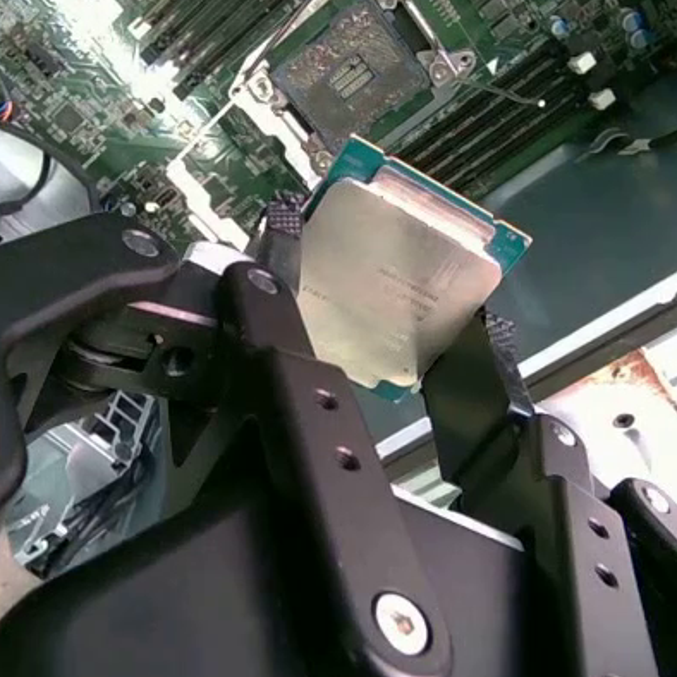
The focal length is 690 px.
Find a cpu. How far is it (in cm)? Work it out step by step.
Pixel: (406, 277)
Opposite edges: (303, 223), (466, 324)
Size in pixels = √((466 − 303)² + (324 − 223)²) = 192 px
Real size ≈ 4.0 cm
Distance = focal length × real size / size in pixels = 690 × 4.0 / 192 = 14.4 cm
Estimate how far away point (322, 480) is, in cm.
7.4
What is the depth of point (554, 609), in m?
0.079
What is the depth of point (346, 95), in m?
0.328
